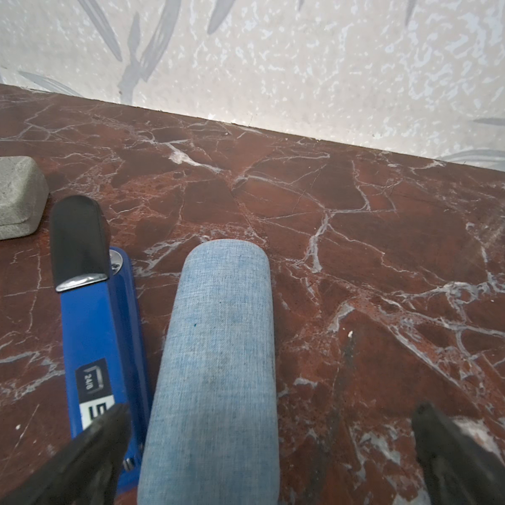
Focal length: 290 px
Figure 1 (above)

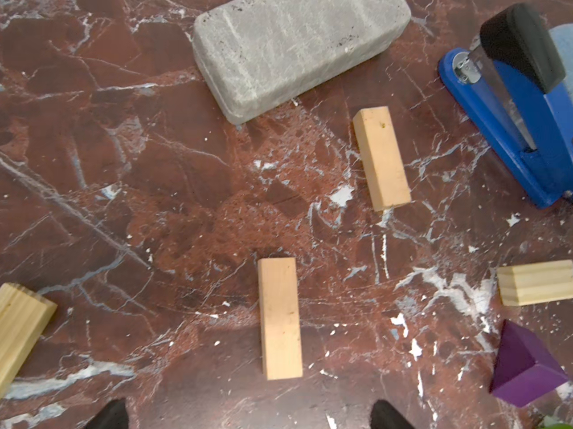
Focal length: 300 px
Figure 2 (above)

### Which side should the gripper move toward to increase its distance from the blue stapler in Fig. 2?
left

